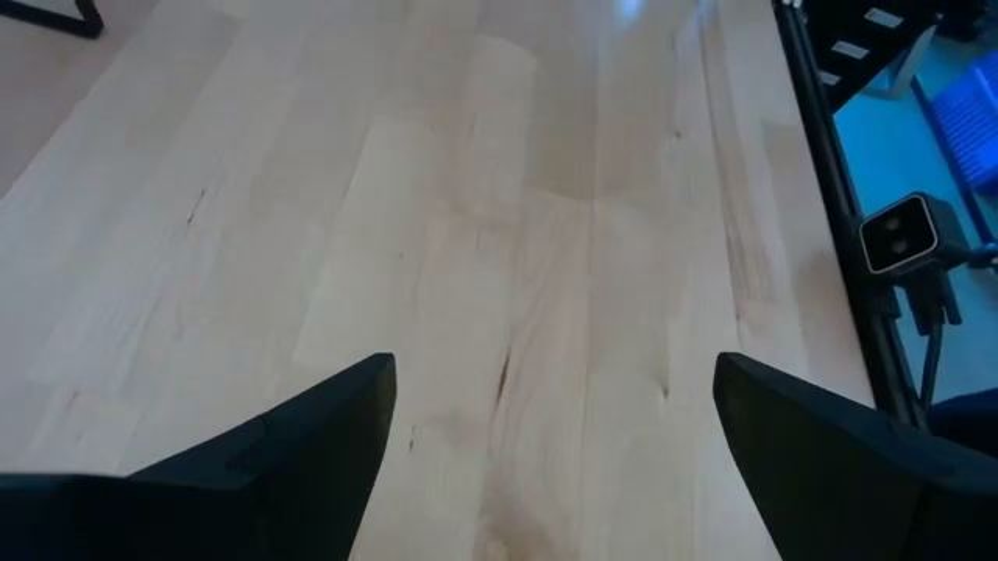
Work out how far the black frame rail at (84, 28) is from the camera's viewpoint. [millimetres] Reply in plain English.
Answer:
275 mm or so.
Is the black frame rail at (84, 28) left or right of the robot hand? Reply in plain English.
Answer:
Looks like left.
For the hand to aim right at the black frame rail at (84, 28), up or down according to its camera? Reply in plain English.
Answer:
Up, toward the black frame rail at (84, 28).
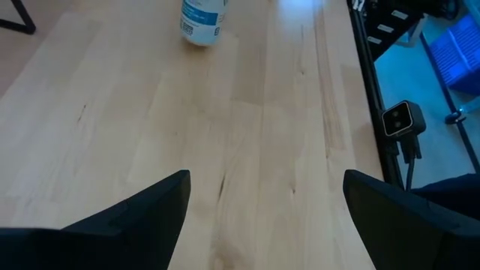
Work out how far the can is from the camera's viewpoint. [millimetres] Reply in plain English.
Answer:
295 mm or so.
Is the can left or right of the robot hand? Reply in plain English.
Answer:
Looks like left.
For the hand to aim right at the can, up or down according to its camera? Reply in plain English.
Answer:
Up, toward the can.
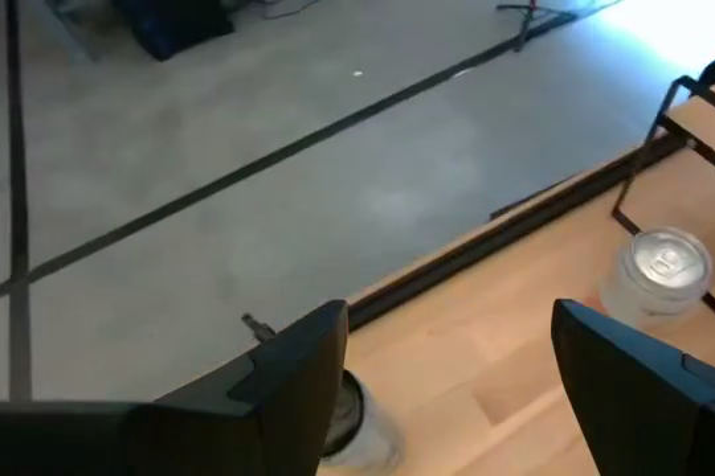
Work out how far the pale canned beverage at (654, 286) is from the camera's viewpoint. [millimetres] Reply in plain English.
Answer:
307 mm or so.
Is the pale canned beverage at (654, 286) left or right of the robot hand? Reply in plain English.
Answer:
Looks like right.
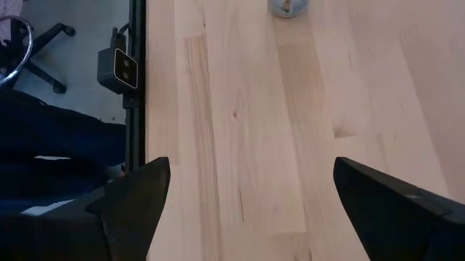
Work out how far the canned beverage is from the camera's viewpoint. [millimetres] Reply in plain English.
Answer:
312 mm or so.
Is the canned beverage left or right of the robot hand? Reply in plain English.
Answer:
Looks like right.
